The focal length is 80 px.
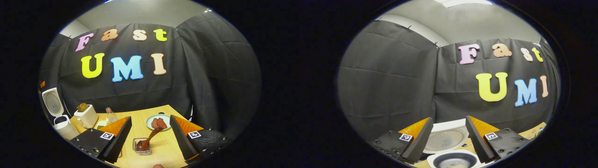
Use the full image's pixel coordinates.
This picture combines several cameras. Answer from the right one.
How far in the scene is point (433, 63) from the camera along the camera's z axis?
1.111m

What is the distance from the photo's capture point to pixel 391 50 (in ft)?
1.670

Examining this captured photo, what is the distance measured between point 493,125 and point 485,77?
60.3 centimetres

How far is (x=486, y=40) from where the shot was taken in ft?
2.679

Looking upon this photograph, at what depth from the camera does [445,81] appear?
98.0 centimetres

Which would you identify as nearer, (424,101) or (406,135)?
(406,135)

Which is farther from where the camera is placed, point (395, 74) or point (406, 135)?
point (395, 74)

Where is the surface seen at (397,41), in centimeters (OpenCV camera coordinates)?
(-56.9, -54.4, 55.3)

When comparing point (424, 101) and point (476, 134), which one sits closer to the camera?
point (476, 134)

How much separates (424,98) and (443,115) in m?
0.342

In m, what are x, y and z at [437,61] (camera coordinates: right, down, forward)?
(-0.178, -0.426, 1.157)

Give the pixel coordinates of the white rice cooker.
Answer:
(460, 154)

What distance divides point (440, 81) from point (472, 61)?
1.687 feet

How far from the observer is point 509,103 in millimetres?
547

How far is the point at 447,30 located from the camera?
2.021m

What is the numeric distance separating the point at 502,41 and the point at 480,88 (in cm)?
87.3

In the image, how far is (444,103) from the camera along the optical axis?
35.33 inches

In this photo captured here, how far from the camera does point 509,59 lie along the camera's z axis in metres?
0.613
